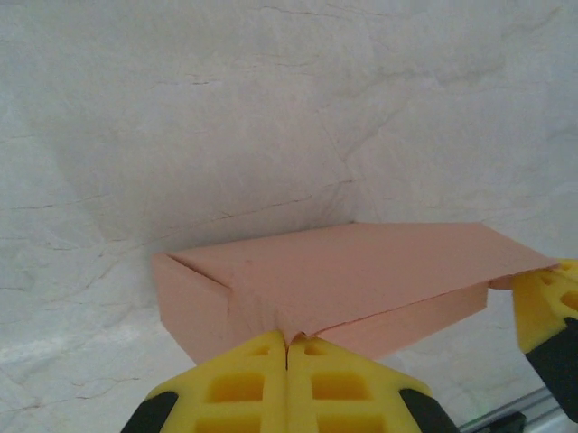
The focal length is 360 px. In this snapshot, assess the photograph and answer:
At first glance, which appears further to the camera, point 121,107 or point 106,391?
point 106,391

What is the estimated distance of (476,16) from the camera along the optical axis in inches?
11.63

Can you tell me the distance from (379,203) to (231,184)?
0.126 meters

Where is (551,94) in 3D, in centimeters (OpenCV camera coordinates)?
(28.2, -13.0, 37.0)

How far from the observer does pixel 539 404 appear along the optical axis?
498mm

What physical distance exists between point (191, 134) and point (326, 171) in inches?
3.87

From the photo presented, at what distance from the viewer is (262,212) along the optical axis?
0.235 m

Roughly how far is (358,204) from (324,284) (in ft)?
0.581

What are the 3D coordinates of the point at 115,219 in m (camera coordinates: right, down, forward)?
(-0.092, 0.001, 0.193)

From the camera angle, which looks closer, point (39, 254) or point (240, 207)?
point (39, 254)

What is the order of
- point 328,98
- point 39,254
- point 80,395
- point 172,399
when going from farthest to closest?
point 328,98, point 80,395, point 39,254, point 172,399

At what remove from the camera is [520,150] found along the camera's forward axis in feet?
1.189

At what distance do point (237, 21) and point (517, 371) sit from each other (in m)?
0.518

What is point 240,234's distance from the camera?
23.1cm

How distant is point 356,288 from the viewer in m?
0.105

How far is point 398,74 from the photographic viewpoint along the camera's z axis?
0.267 meters

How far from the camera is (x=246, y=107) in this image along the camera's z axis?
216 millimetres
